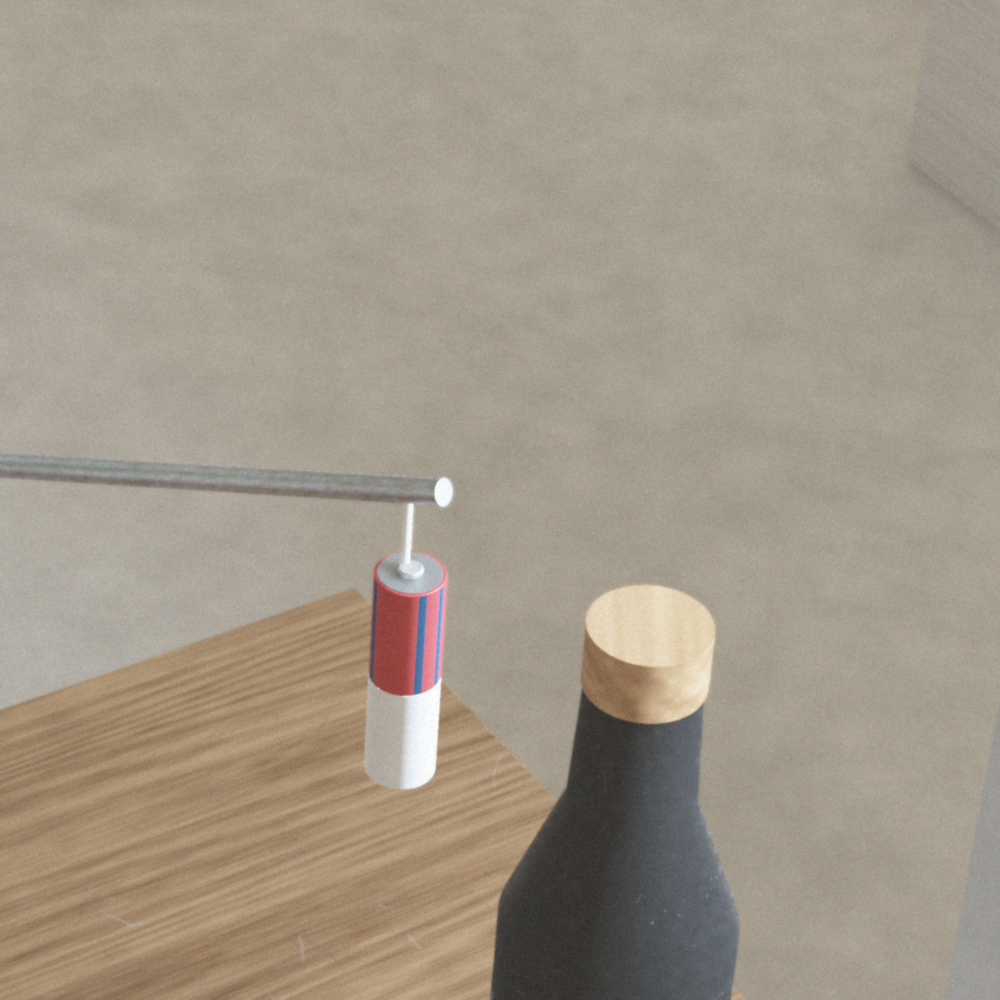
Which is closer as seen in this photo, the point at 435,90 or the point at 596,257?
the point at 596,257

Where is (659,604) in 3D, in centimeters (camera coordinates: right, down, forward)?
(3.7, 2.4, 84.1)

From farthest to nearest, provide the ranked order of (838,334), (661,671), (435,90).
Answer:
(435,90) > (838,334) > (661,671)

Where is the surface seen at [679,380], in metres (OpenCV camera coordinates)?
(0.141, -0.094, 2.834)

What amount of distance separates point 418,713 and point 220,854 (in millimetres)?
401

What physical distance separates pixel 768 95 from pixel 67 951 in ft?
7.274

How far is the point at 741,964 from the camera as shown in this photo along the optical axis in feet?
7.586

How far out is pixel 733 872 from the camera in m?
2.381

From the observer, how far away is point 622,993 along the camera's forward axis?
86.5 cm

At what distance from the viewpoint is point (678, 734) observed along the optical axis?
2.750 feet

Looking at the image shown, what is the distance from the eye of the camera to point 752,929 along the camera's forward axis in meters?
2.339

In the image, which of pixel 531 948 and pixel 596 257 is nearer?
pixel 531 948

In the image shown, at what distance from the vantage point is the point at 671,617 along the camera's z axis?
83.7 cm

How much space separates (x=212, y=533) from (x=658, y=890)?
180.1cm

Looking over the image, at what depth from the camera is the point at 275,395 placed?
278.5cm

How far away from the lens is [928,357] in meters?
2.880

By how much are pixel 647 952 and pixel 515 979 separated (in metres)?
0.037
